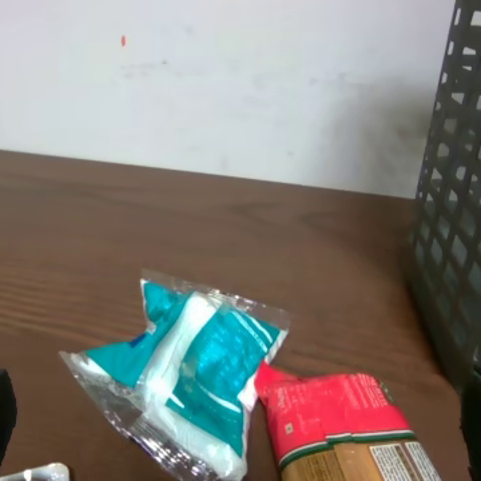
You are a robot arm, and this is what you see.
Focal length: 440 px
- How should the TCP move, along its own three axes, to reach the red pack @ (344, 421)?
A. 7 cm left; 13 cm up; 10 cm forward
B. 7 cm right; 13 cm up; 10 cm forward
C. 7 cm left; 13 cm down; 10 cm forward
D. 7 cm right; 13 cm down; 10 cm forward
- D
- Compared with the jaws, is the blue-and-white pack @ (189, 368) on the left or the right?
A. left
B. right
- A
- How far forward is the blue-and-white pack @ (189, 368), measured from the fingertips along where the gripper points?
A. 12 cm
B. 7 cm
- A
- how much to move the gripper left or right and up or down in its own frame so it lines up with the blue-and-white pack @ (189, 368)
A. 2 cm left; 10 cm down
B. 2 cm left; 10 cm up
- A
